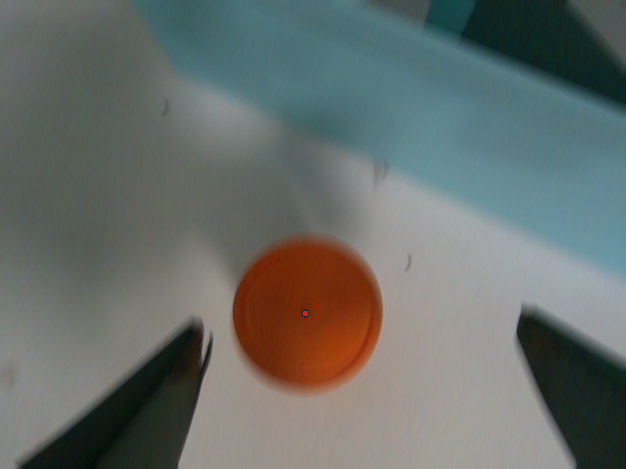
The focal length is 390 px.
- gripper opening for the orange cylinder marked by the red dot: 4.5 cm.
